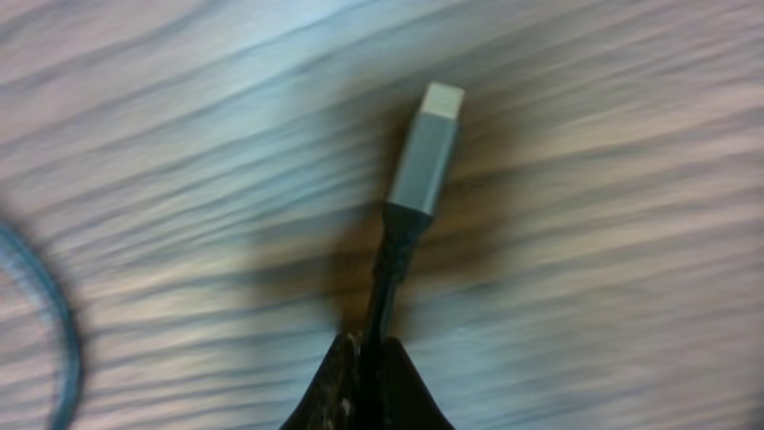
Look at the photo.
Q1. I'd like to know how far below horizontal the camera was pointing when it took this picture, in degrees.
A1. About 75°.

